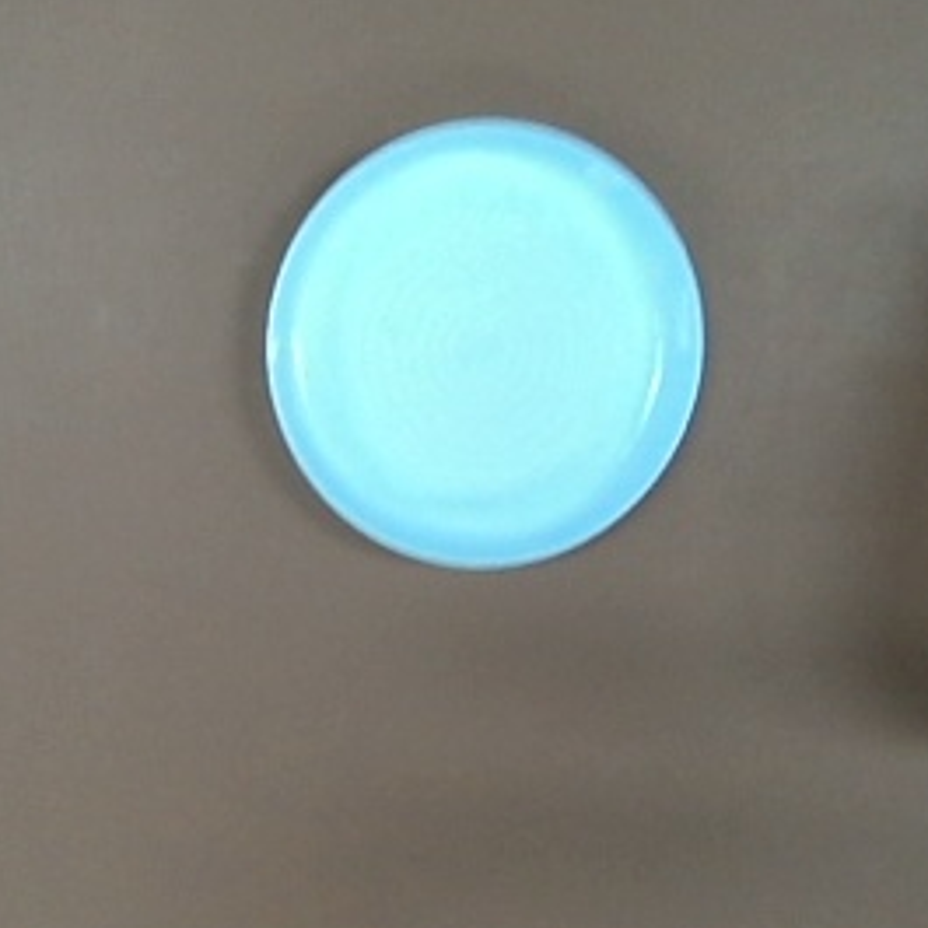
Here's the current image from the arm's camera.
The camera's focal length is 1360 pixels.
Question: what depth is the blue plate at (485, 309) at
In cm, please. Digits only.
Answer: 58.6

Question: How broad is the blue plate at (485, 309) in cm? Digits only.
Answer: 18.6

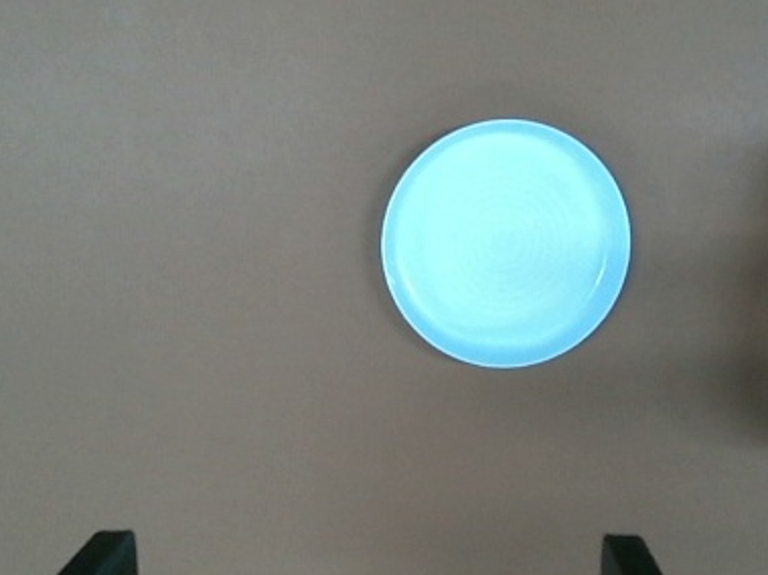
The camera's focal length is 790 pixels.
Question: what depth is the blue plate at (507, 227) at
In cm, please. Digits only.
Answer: 59.9

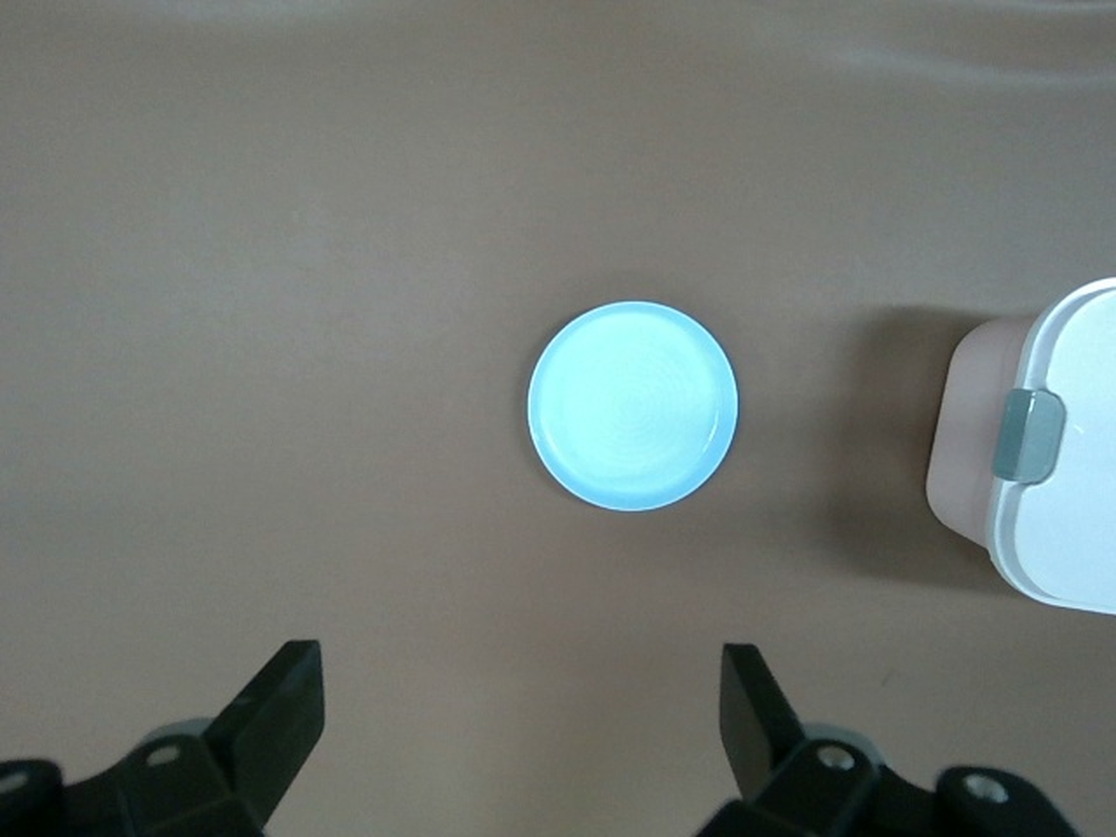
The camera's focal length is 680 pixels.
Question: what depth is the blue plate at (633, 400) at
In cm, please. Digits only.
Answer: 61.1

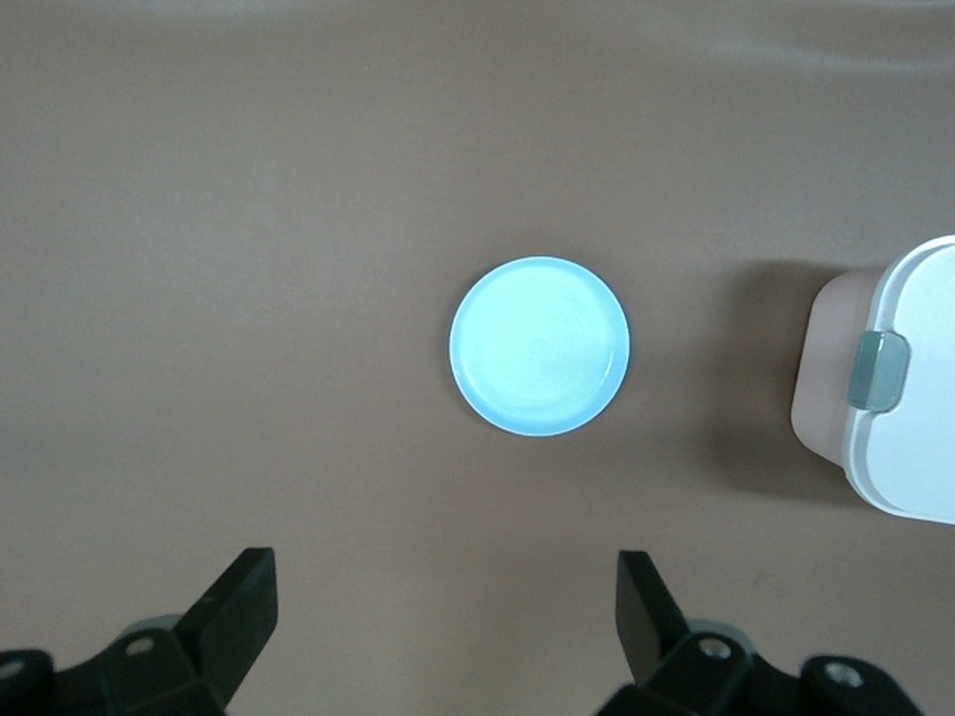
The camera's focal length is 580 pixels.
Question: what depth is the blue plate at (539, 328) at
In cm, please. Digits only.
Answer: 60.9

